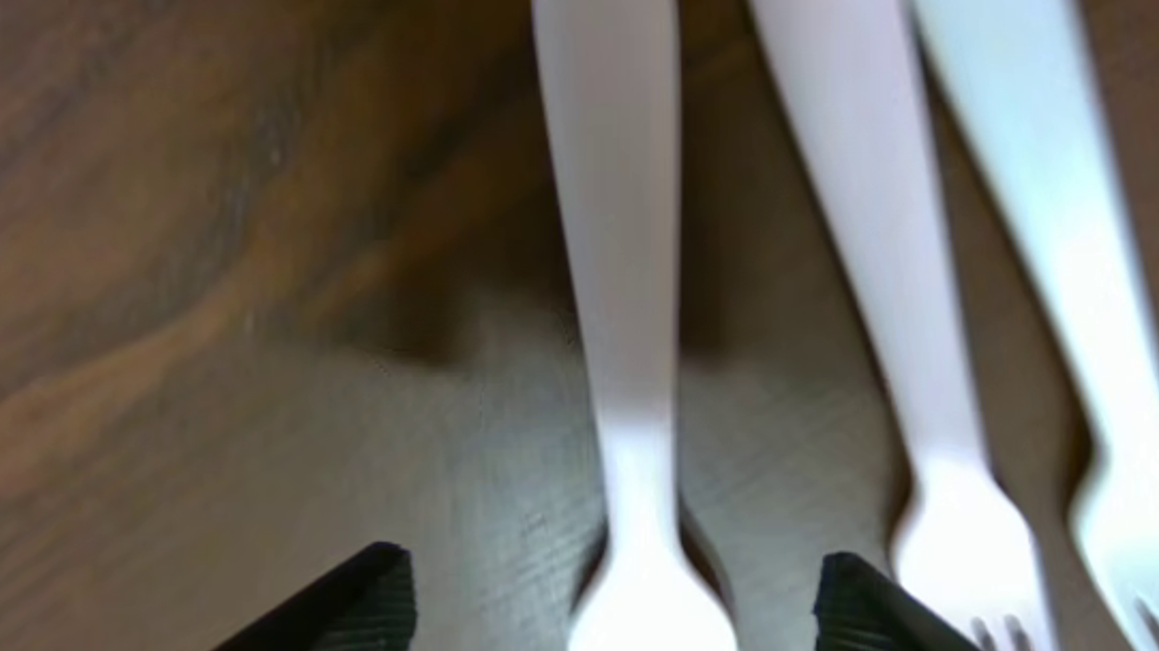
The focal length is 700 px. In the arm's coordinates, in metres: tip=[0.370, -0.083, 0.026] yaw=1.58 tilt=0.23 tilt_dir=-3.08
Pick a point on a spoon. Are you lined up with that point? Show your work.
Spoon: pixel (652, 637)
Going straight down, the gripper lands at: (613, 496)
Gap right in the image ≈ 0.008 m
Gap up in the image ≈ -0.030 m
Image right, in the arm's axes = (cos(yaw), sin(yaw)) = (cos(1.58), sin(1.58)) = (-0.009, 1.000)
Image up, in the arm's axes = (-sin(yaw), cos(yaw)) = (-1.000, -0.009)
Move = gap right × image right + gap up × image up = 0.008 × (-0.009, 1.000) + (-0.030) × (-1.000, -0.009) = (0.030, 0.008) m
Target = tip + move = (0.370, -0.083) + (0.030, 0.008) = (0.400, -0.075) m
Length of the move = √(0.030² + 0.008²) = 0.031 m
Lined up (within 0.02 m)? 0.031 ≥ 0.02, so no
